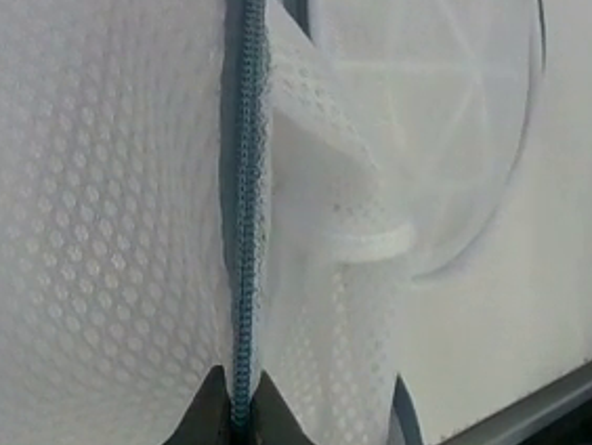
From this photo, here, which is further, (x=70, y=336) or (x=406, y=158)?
(x=406, y=158)

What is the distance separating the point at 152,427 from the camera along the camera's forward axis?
0.165 metres

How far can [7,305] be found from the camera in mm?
163

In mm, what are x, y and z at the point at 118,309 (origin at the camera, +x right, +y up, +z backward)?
(-35, -17, -160)

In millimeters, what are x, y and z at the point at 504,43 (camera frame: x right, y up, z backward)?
(88, 75, -360)

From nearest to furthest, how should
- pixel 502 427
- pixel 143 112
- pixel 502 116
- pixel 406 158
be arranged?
1. pixel 143 112
2. pixel 406 158
3. pixel 502 116
4. pixel 502 427

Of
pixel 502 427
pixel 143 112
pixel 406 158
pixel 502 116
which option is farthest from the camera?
pixel 502 427

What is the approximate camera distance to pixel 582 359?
1.458 ft

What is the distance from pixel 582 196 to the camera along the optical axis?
420 mm

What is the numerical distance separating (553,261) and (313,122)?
271mm

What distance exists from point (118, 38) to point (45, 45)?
15 mm

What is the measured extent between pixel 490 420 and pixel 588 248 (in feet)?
0.349

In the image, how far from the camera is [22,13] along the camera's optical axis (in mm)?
165

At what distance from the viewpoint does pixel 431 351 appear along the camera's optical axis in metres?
0.355

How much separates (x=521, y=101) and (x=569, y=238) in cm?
8.4

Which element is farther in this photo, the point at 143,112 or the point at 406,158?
the point at 406,158

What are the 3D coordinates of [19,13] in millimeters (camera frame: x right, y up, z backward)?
(-55, 41, -165)

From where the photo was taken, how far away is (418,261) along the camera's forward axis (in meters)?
0.341

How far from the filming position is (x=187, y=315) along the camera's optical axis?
0.157m

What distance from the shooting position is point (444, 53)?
0.335m

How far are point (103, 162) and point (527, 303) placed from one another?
0.287 m

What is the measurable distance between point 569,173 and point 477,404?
0.397 ft
